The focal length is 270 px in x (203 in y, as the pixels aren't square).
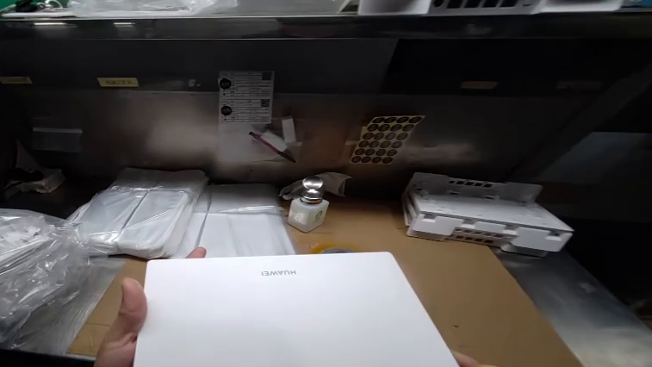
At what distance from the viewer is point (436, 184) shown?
26.37 inches

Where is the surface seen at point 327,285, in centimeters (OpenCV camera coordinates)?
(0.4, 11.3, 22.5)

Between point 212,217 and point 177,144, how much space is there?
278mm

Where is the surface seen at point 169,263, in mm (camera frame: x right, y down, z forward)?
(-127, 86, 192)

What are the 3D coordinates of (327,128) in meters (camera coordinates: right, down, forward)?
(-0.003, -0.140, 0.607)

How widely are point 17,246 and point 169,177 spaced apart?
373mm

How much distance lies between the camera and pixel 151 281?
0.174 metres

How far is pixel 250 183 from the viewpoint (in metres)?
0.651

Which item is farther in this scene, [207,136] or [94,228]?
[207,136]

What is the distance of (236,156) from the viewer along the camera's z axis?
0.642 m

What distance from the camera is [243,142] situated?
63.6 cm

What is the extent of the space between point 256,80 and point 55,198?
641 millimetres

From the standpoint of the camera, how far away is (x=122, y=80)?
46.7 centimetres

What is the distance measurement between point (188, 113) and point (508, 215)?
69.9 cm

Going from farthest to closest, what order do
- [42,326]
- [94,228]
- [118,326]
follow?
[94,228]
[42,326]
[118,326]

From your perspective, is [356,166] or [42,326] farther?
[356,166]

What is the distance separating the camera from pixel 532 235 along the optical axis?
0.583m

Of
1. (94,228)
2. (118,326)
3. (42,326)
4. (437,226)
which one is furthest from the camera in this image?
(437,226)

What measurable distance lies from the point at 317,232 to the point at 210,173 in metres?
0.324

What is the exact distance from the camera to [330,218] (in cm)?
59.6

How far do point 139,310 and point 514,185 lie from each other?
72.6 centimetres

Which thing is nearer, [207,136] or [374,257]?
[374,257]

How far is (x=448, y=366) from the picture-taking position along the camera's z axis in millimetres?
198
